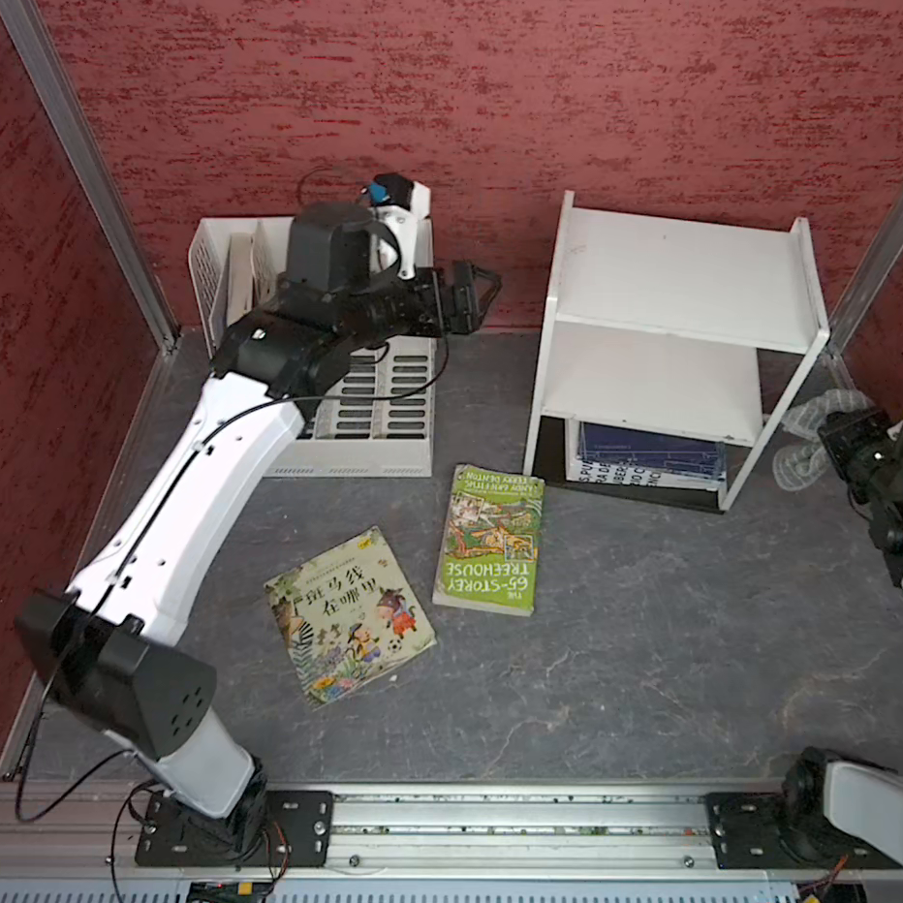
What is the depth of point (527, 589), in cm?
90.7
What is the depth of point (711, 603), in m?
0.927
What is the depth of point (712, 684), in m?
0.864
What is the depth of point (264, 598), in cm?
91.9
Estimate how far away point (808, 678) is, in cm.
86.4
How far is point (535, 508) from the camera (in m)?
0.981
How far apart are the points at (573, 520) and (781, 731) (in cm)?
35.6
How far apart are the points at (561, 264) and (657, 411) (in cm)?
24.7
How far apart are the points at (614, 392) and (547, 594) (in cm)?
28.1
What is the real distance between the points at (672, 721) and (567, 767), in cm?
13.9
